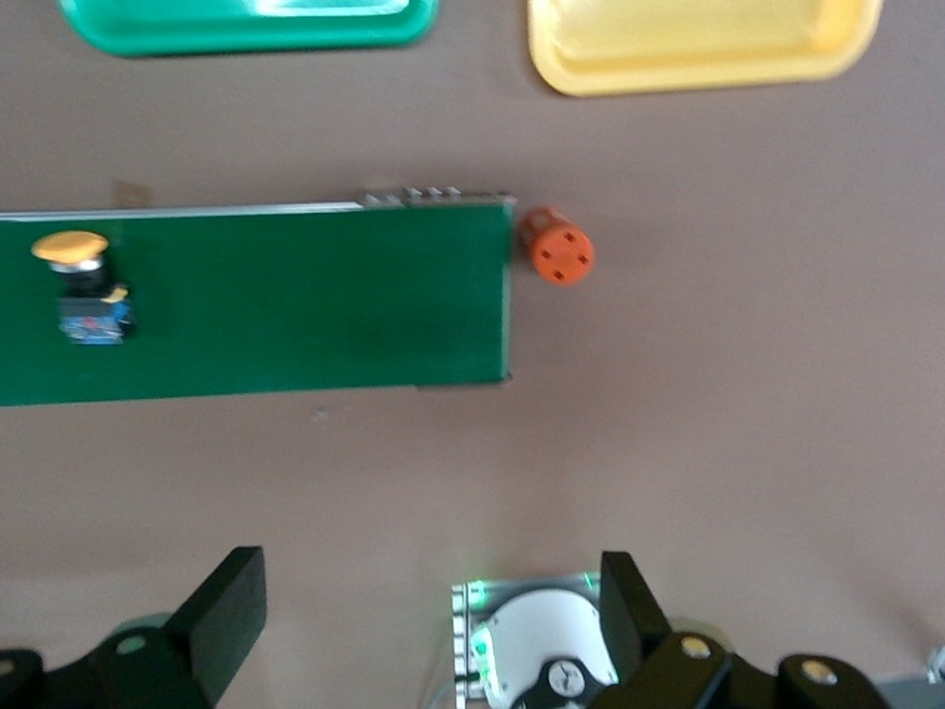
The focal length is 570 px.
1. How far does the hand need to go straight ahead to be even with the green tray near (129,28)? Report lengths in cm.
27.2 centimetres
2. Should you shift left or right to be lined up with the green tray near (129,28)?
left
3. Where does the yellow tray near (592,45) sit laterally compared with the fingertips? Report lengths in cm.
10.5 centimetres right
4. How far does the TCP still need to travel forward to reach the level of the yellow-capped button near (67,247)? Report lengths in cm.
24.9 centimetres
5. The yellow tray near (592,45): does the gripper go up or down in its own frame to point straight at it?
up
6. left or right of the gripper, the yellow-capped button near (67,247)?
left
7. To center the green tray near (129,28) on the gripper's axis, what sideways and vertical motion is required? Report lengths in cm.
23.3 centimetres left, 26.3 centimetres up
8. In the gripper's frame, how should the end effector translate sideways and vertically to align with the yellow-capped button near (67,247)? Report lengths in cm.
27.3 centimetres left, 10.9 centimetres up
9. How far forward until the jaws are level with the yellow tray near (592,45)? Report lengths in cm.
31.2 centimetres
